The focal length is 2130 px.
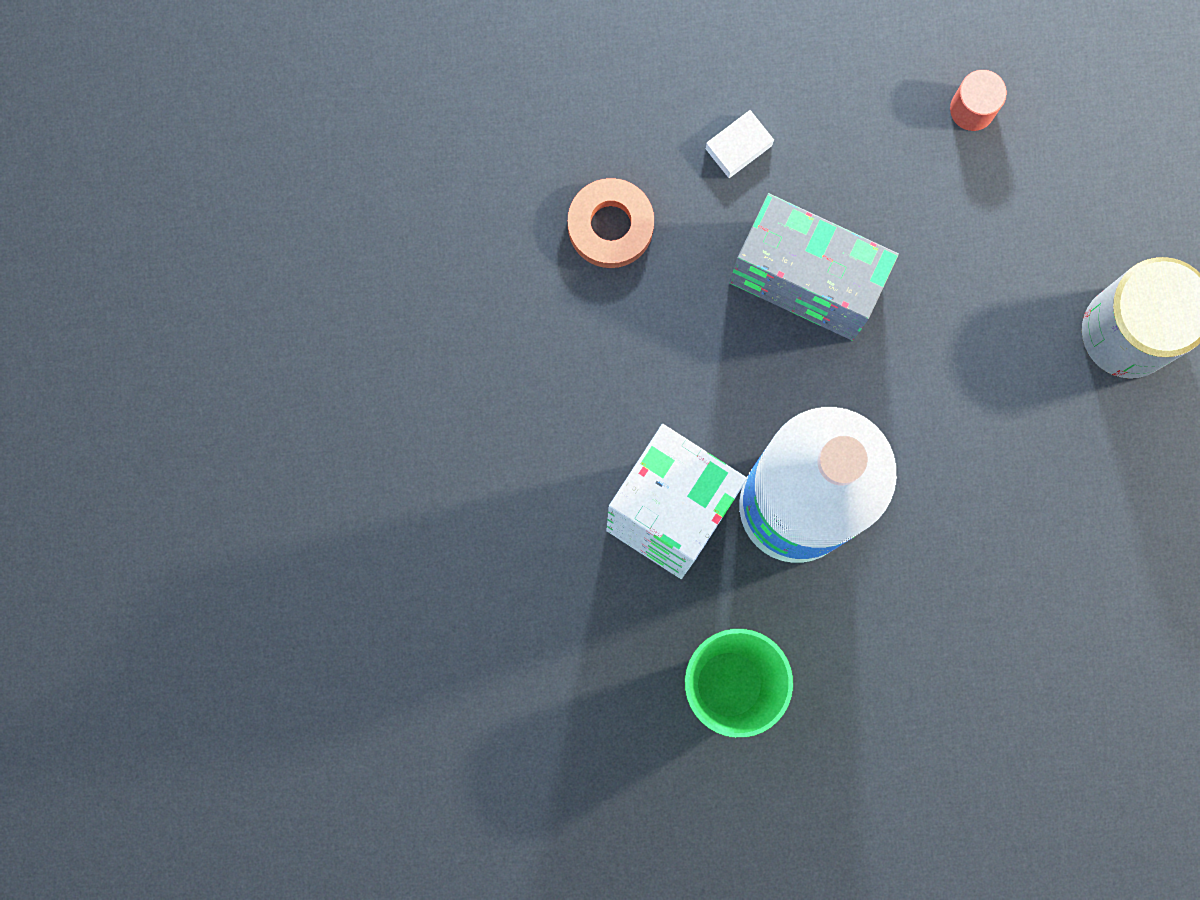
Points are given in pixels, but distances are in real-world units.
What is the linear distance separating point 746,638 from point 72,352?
569 mm

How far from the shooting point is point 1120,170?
5.506 ft

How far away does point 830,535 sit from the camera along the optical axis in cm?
140.6

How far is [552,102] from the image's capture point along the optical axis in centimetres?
168.3

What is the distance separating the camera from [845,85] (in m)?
1.686

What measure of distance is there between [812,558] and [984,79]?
1.284 ft

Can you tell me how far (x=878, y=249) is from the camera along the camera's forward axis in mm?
1573

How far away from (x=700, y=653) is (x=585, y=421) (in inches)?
8.75

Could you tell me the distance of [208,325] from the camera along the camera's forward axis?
1.660 metres

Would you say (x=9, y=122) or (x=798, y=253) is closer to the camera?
(x=798, y=253)

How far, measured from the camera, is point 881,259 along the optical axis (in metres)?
1.572

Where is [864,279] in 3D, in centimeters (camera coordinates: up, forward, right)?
(12.5, 157.0, 19.5)

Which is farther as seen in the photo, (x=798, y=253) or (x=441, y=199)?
(x=441, y=199)

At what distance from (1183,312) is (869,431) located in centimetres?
30.3

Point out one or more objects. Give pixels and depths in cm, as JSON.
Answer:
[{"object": "can", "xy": [1144, 318], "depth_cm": 155.2}]

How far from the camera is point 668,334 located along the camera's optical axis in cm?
166.1

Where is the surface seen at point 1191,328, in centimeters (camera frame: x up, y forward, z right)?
(8.8, 155.2, 43.0)
